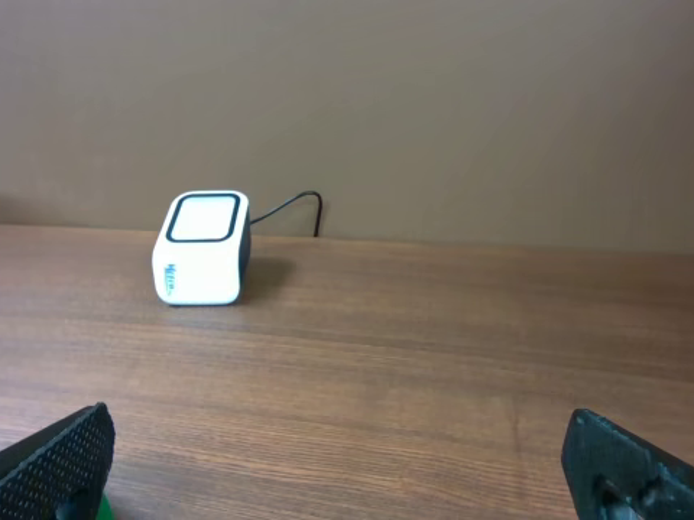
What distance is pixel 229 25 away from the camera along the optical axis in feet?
1.76

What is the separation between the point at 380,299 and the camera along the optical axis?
1.635ft

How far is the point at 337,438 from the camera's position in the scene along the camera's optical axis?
33.0 cm

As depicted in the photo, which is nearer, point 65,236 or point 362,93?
point 362,93

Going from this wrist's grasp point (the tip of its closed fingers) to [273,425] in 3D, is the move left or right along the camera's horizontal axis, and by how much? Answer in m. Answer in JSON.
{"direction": "left", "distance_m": 0.051}

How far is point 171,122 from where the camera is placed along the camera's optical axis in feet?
1.98

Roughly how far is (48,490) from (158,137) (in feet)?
2.01

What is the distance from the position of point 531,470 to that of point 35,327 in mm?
460

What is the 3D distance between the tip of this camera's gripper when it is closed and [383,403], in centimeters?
27.8

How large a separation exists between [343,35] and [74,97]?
36.6cm

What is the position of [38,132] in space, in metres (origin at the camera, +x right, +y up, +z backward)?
(-0.429, 0.178, -0.637)

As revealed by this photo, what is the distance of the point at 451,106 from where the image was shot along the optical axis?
0.55m

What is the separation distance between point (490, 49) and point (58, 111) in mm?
556

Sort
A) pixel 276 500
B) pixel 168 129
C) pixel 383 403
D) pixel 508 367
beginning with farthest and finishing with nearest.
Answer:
pixel 168 129 → pixel 508 367 → pixel 383 403 → pixel 276 500

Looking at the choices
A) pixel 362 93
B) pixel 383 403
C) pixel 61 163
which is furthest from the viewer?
pixel 61 163

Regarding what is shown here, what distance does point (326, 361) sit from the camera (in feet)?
1.33

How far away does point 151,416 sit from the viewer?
0.35 metres

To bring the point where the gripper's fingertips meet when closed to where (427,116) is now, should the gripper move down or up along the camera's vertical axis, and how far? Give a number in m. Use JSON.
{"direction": "up", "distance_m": 0.204}

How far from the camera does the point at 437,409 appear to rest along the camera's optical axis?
0.35 m

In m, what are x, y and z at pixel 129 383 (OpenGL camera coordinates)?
(-0.180, -0.102, -0.383)

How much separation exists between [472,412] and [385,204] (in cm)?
32.5

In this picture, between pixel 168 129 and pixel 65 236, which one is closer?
pixel 168 129

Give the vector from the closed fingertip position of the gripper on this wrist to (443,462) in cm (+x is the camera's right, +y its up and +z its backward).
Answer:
(6.6, -10.0, -21.6)

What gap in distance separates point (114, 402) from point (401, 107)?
0.43m

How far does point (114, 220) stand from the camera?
68.6cm

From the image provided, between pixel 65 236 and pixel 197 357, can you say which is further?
pixel 65 236

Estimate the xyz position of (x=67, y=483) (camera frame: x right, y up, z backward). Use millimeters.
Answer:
(-48, -38, -78)
